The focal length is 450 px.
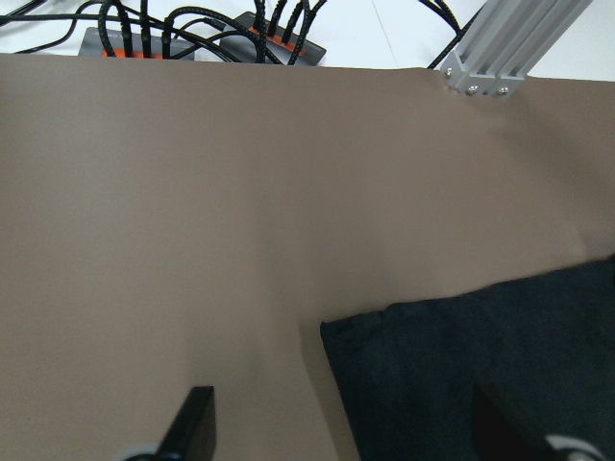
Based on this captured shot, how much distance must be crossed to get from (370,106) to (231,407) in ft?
0.864

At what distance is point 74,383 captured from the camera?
0.710ft

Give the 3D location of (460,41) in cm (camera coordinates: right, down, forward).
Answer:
(13.5, -16.9, 39.5)

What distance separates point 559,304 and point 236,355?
0.231m

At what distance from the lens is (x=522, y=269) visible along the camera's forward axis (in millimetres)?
334

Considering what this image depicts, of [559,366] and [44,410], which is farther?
[559,366]

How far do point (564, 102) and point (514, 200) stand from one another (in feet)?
0.538

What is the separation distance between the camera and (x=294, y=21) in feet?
1.453

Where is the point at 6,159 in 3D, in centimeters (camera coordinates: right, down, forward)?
(-18.4, -4.5, 27.1)

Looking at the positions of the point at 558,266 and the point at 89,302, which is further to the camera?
the point at 558,266

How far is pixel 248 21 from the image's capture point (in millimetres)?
465

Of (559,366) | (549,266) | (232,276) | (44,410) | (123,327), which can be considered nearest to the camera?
(44,410)

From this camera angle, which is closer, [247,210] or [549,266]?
[247,210]

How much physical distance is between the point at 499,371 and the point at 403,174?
0.516 ft

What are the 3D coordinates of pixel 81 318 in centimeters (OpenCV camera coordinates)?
(-11.9, 4.5, 23.4)

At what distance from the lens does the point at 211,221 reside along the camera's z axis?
28.7 cm

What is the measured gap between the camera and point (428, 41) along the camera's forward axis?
1.766 feet

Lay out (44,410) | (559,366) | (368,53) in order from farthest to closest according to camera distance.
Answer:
(368,53)
(559,366)
(44,410)

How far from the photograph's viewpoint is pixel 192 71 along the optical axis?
34.8 centimetres

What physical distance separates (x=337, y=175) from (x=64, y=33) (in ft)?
0.928

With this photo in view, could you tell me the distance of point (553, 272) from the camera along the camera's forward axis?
334mm

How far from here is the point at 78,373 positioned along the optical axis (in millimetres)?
220

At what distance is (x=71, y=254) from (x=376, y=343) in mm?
183
